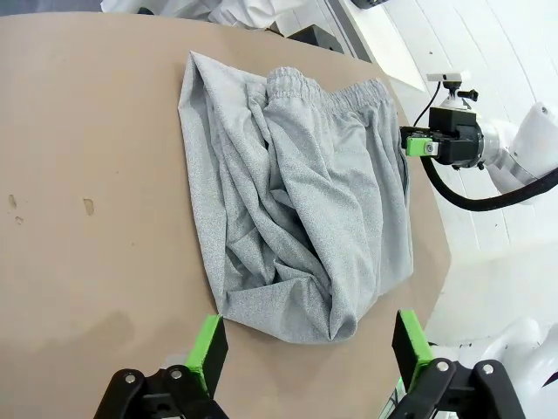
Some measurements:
- What's the depth to point (189, 97), in centimetres?
- 28.3 centimeters
- So how far away from us is point (468, 300) in this picture, in centimetres?
- 165.6 centimeters
- depth of point (56, 261)
Answer in centimetres.
- 17.1 centimeters
